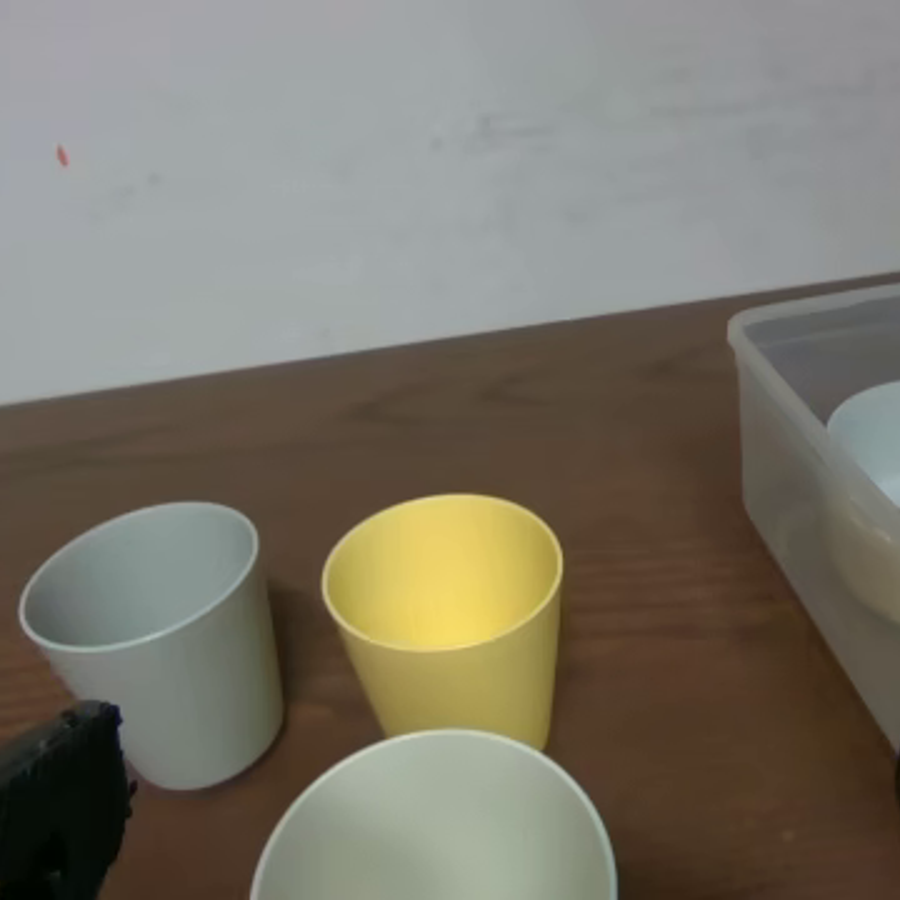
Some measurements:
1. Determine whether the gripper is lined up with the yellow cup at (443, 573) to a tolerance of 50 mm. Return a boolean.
false
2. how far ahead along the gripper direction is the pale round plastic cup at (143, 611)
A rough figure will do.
18 cm
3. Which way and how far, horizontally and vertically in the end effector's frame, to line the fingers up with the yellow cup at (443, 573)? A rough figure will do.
left: 2 cm; down: 10 cm
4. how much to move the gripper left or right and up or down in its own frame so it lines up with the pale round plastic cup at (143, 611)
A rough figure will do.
left: 13 cm; down: 12 cm
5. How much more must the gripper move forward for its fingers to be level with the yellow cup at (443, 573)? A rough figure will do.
18 cm
